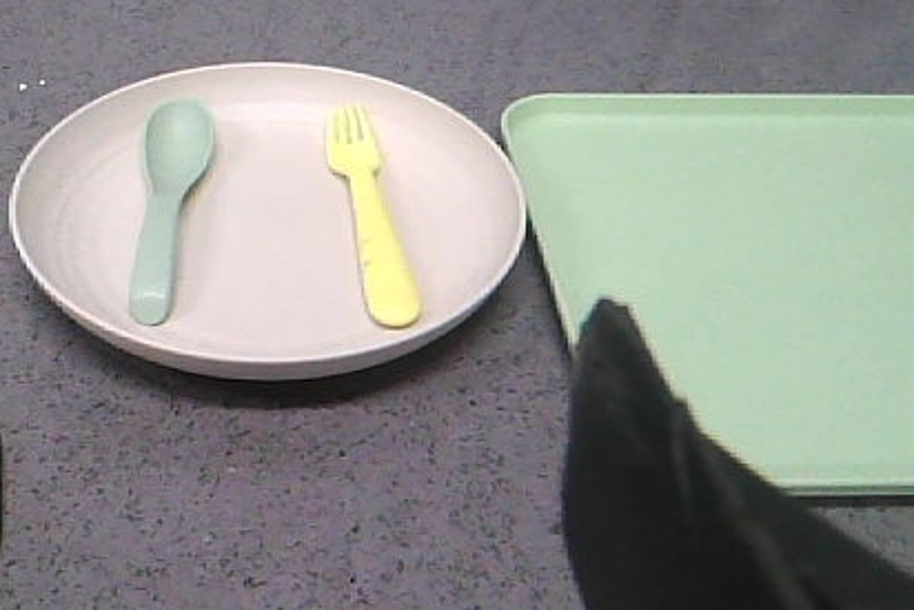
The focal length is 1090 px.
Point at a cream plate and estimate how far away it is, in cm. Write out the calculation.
Location: (267, 214)
Edges: (9, 220), (524, 220)
Size in pixels = 524 − 9 = 515 px
Physical size ≈ 22.0 cm
Distance from the camera = focal length × physical size / size in pixels = 1090 × 22.0 / 515 = 46.6 cm
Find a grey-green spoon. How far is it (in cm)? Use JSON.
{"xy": [165, 200], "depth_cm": 49.9}
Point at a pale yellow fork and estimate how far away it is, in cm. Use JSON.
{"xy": [376, 240], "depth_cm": 47.8}
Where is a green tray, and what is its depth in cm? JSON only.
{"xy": [770, 287], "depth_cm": 47.9}
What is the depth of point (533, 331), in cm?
45.5
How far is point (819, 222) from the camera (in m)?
0.523
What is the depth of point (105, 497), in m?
0.380
